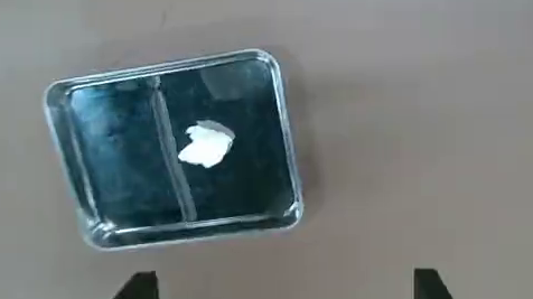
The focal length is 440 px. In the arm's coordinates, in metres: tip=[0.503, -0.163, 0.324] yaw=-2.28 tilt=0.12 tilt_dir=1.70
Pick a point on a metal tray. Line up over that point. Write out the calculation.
Metal tray: at (119, 123)
Where the gripper would land: (330, 110)
Offset right in the image ≈ -0.239 m
Offset up in the image ≈ -0.017 m
Image right, in the arm's axes = (cos(yaw), sin(yaw)) = (cos(-2.28), sin(-2.28)) = (-0.651, -0.759)
Image up, in the arm's axes = (-sin(yaw), cos(yaw)) = (0.759, -0.651)
Move = offset right · image right + offset up · image up = -0.239 · (-0.651, -0.759) + (-0.017) · (0.759, -0.651) = (0.143, 0.192) m
Goal = tip + move = (0.503, -0.163) + (0.143, 0.192) = (0.646, 0.029) m
Length of the move = √(0.143² + 0.192²) = 0.239 m
Lined up already (within 0.02 m)? 0.239 ≥ 0.02, so no
